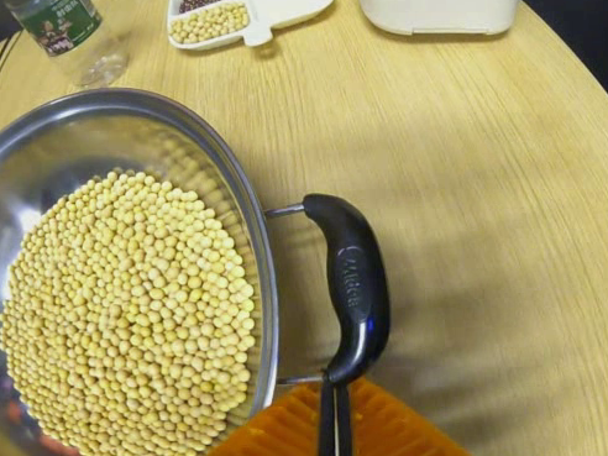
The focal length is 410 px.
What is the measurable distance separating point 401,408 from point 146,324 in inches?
5.48

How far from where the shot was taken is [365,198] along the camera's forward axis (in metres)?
0.214

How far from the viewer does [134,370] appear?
0.597ft

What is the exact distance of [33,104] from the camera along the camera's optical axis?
1.058ft

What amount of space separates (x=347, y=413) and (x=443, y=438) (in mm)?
30

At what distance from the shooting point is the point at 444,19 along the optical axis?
0.230 meters

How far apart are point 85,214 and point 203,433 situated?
164 mm

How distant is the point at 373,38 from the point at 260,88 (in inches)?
3.89

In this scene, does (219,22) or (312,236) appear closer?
(312,236)

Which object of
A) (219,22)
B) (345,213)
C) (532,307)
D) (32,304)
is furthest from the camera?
(219,22)

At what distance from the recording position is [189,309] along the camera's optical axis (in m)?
0.191

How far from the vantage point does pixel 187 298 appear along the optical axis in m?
0.194

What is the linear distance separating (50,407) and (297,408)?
17.3 cm

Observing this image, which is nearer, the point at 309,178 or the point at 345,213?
the point at 345,213

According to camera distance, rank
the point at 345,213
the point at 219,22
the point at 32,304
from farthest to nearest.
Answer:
the point at 219,22 → the point at 32,304 → the point at 345,213

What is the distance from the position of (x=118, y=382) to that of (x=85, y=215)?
0.119 meters

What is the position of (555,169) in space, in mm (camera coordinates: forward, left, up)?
(200, -150, 38)

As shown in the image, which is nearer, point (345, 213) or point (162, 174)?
point (345, 213)

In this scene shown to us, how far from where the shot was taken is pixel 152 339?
0.189 meters

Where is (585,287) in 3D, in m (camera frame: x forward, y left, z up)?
(0.170, -0.148, -0.038)

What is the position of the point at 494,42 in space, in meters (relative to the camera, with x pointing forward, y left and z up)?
(0.250, -0.147, 0.163)

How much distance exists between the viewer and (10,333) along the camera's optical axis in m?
0.206

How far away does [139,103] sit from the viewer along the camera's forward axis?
0.187 metres
